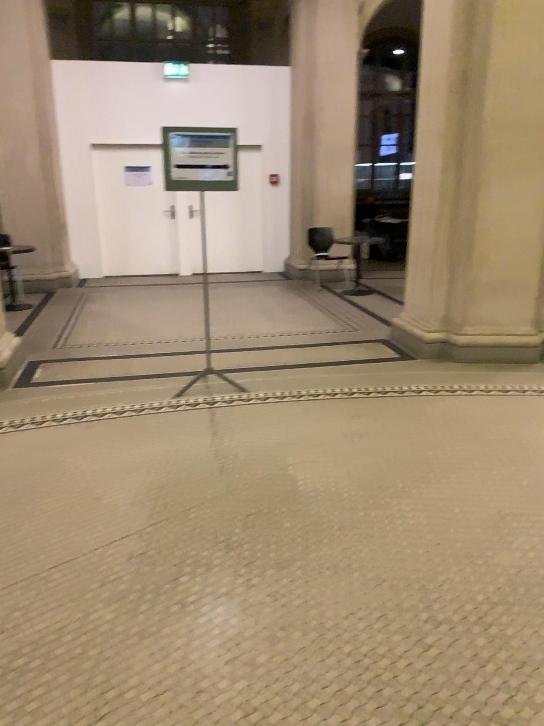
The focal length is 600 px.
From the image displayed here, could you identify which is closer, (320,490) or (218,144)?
(320,490)

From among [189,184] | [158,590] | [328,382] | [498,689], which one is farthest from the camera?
[328,382]

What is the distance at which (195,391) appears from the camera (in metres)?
4.36

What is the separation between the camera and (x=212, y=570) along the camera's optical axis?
2375 mm

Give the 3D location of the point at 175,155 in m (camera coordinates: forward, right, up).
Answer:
(3.96, -0.63, 1.32)

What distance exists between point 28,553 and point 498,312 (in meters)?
3.94

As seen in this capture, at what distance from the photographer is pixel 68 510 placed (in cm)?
282

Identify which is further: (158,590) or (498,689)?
(158,590)

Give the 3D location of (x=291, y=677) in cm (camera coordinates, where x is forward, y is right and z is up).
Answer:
(186, 7, -100)

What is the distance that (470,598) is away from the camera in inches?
86.3

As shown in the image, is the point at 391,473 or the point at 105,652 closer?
the point at 105,652

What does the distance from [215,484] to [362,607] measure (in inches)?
43.6

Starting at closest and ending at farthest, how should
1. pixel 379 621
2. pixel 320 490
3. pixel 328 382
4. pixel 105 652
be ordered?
pixel 105 652 < pixel 379 621 < pixel 320 490 < pixel 328 382

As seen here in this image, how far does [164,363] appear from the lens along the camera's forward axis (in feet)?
16.2

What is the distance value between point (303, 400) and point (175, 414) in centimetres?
89

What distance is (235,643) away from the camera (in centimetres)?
200

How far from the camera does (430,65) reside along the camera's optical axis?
4.62 m

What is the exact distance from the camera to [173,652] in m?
1.96

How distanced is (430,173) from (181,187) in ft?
6.83

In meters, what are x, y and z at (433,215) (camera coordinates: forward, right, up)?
(4.90, 1.33, 1.14)

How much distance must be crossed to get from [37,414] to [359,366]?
8.10 ft

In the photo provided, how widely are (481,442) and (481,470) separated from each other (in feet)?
1.23

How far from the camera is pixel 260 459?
3324 millimetres
